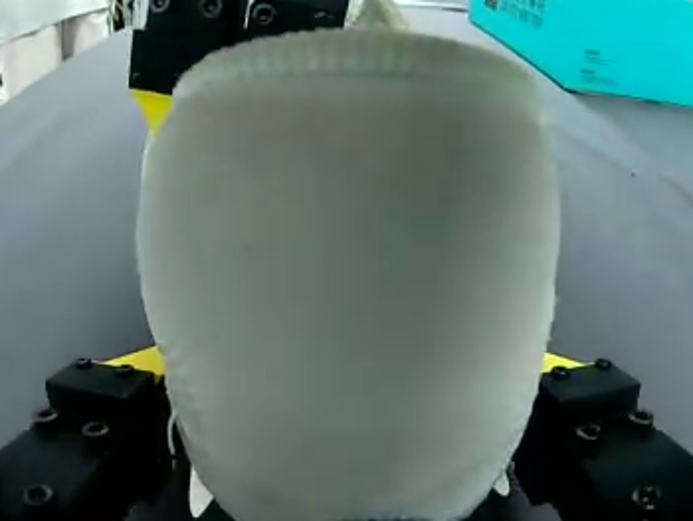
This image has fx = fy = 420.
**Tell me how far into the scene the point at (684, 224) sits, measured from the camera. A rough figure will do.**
8 inches

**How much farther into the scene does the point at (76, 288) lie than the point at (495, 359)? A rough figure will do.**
4 inches

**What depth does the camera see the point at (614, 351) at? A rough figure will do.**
6 inches

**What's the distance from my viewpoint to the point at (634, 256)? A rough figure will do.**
7 inches

